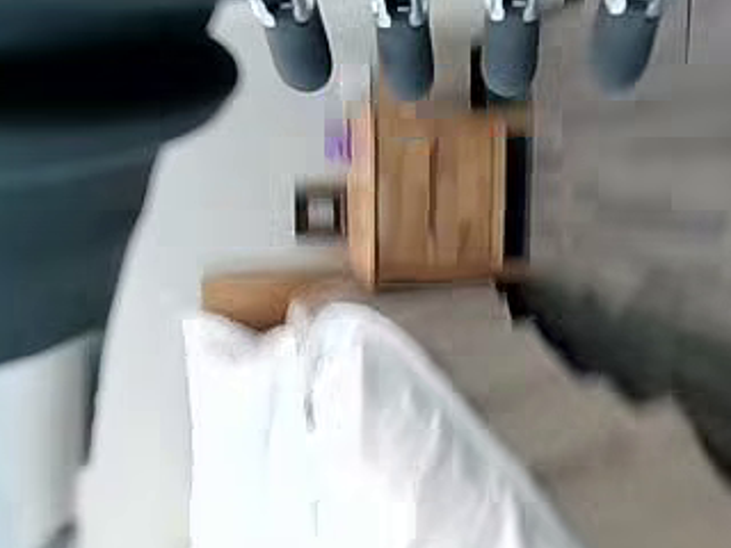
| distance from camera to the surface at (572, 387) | 0.9 m |
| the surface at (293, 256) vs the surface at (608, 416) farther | the surface at (293, 256) |
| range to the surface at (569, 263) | 1.3 m |
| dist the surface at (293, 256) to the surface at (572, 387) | 0.9 m |
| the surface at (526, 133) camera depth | 1.4 m |
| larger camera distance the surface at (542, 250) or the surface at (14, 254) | the surface at (542, 250) |
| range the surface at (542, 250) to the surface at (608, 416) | 0.6 m |
